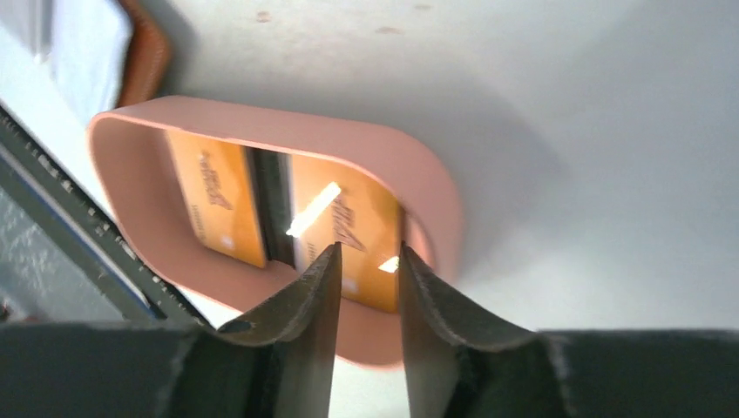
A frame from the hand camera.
How far from the camera would you say point [442, 212] is?
A) 213 mm
B) 141 mm
C) 488 mm
D) 323 mm
B
depth of point [468, 47]
A) 609 mm
B) 127 mm
C) 361 mm
D) 214 mm
B
Kindly provide the distance between point [220, 199] and point [468, 47].
A) 146 mm
B) 460 mm
C) 259 mm
A
